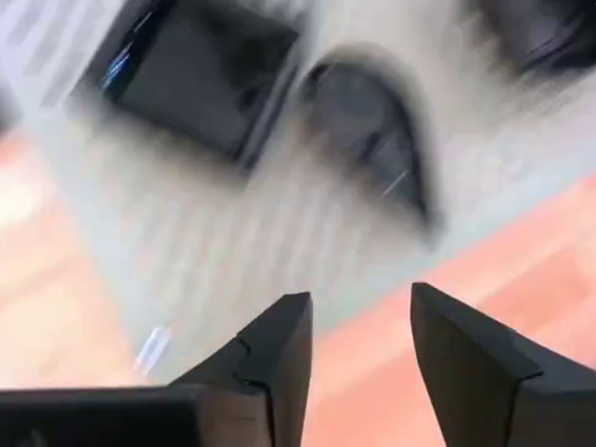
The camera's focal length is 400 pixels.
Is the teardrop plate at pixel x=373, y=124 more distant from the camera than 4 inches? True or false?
true
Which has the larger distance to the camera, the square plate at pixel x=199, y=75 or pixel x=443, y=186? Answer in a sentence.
In terms of distance to the camera, between the square plate at pixel x=199, y=75 and pixel x=443, y=186 the larger belongs to pixel x=443, y=186.
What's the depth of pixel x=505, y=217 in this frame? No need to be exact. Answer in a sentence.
The photo places pixel x=505, y=217 at a depth of 7 inches.
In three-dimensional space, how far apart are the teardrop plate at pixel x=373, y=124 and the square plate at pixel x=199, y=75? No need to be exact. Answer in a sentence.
In the real scene, the teardrop plate at pixel x=373, y=124 and the square plate at pixel x=199, y=75 are separated by 3 inches, point to point.
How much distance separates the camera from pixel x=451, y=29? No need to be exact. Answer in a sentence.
Looking through the camera, pixel x=451, y=29 is about 8 inches away.
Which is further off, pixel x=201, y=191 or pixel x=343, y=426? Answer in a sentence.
Looking at pixel x=201, y=191 and pixel x=343, y=426, the one further back is pixel x=343, y=426.
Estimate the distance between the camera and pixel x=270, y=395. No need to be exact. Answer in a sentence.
Relative to the camera, pixel x=270, y=395 sits at a depth of 2 inches.
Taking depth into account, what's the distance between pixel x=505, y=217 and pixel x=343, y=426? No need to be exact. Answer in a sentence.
distance from pixel x=505, y=217 to pixel x=343, y=426 is roughly 8 inches
